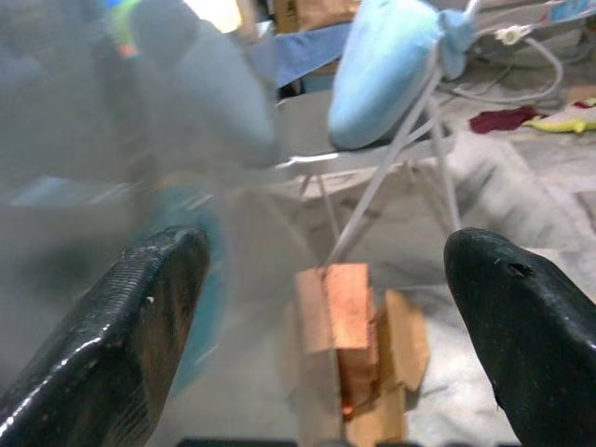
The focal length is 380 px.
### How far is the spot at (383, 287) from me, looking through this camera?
Somewhere near 39.2 in.

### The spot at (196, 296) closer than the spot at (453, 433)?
Yes

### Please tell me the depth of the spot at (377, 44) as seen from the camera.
Close to 28.7 in.

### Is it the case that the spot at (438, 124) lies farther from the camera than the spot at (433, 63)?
Yes

